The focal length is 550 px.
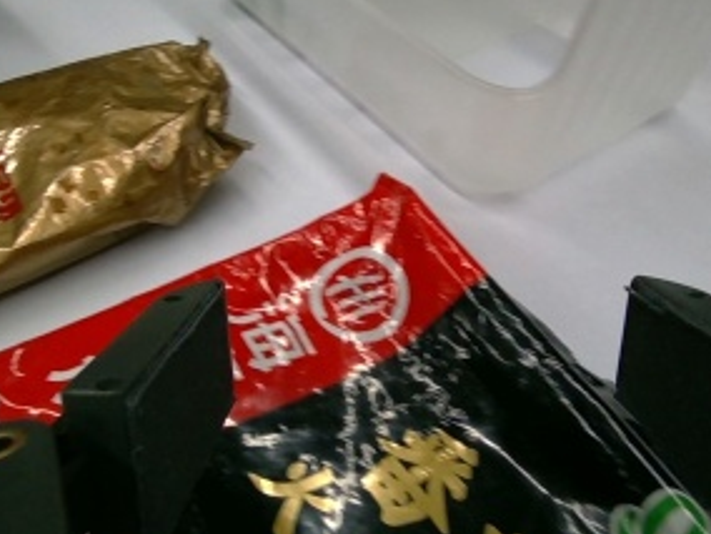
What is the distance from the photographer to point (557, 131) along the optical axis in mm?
180

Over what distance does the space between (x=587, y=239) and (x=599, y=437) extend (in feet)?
0.316

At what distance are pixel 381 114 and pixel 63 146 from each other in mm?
116

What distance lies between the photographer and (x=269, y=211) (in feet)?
0.657

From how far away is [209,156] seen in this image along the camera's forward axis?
18.8 cm

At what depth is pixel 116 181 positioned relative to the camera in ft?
0.565

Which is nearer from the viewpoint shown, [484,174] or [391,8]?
[484,174]

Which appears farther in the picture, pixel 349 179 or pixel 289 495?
pixel 349 179

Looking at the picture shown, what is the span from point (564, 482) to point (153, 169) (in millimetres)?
147

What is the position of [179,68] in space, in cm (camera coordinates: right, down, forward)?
(-6.6, -7.4, 20.6)

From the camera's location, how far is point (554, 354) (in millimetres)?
123

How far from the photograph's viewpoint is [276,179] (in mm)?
211

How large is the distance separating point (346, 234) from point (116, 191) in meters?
0.075

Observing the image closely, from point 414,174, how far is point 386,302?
8.3cm

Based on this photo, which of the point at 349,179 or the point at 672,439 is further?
the point at 349,179

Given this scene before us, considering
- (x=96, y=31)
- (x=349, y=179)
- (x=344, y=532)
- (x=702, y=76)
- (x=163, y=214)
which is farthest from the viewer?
(x=96, y=31)

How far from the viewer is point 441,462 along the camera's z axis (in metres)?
0.121

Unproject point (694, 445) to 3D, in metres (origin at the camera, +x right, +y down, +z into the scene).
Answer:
(0.048, 0.025, 0.075)

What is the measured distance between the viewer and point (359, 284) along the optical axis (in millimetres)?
149

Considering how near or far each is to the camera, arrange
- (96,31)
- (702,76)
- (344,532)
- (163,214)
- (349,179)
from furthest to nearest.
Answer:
1. (96,31)
2. (702,76)
3. (349,179)
4. (163,214)
5. (344,532)

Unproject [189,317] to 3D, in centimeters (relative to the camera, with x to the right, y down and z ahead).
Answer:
(-2.4, 0.7, 8.1)

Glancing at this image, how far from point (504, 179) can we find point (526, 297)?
0.144 feet

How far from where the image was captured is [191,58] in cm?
21.2
